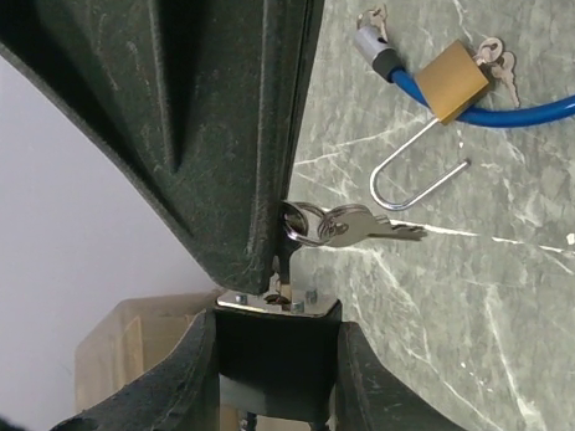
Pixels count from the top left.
Question: Assuming identical actual sizes, which would cover fewer pixels: the brass padlock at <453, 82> or the silver key at <350, 225>?
Options: the brass padlock | the silver key
Answer: the brass padlock

Question: Suppose a radar at the camera lens pinged once. Would the echo off the silver key at <350, 225> arrive before the echo off the brass padlock?
Options: no | yes
Answer: yes

Question: Imagine looking back at the camera from the far side of the scene. Would the brass padlock be on your left or right compared to the silver key at <350, 225>?
Options: right | left
Answer: left

Question: Tracing a straight line with your finger from the silver key at <350, 225> toward the brass padlock, do you move left or right?
Options: right | left
Answer: right

